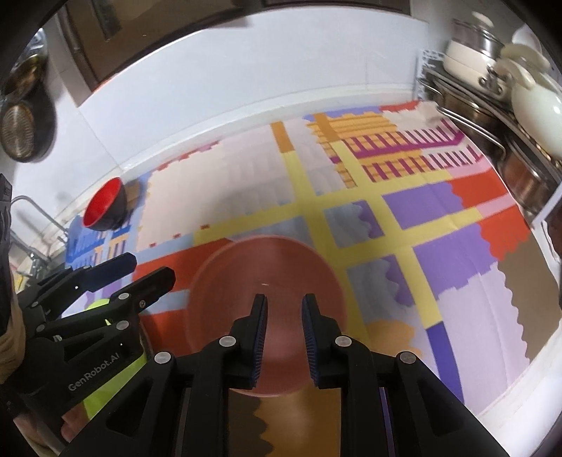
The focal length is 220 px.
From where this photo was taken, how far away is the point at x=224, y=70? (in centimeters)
27.7 cm
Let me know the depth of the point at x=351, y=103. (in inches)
14.3 in
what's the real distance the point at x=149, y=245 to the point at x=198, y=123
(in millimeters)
248 mm
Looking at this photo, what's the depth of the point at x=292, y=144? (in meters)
0.343 m
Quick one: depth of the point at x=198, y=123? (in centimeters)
35.3 cm
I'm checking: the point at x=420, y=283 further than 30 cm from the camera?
no
